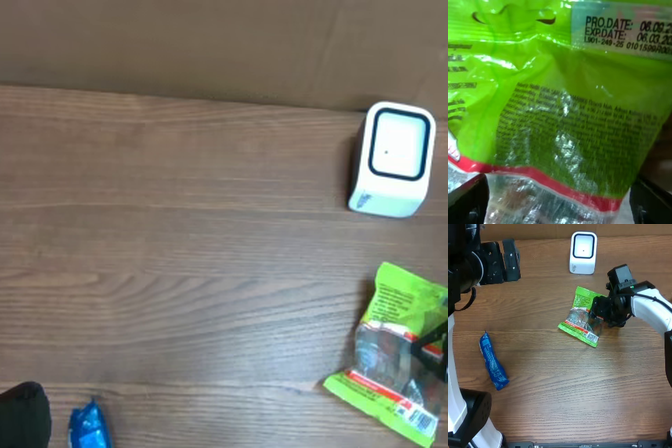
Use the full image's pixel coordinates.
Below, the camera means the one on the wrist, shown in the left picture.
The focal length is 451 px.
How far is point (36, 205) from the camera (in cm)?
54.1
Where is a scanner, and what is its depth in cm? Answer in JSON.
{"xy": [394, 159], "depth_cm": 54.9}
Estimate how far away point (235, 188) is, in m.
0.585
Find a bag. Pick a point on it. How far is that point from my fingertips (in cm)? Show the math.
Where the fingertips would meet: pixel (277, 408), depth ≈ 9.5 cm
Bag: pixel (400, 353), depth ≈ 52.8 cm
Forward = object depth - fingertip depth = 52.8 - 9.5 = 43.3 cm
Right of the fingertips ≈ 14.0 cm
Down from the fingertips ≈ 8.8 cm
Straight-line distance = √(forward² + right² + down²) = √(43.3² + 14.0² + 8.8²) = 46.4 cm
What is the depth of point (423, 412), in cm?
51.4
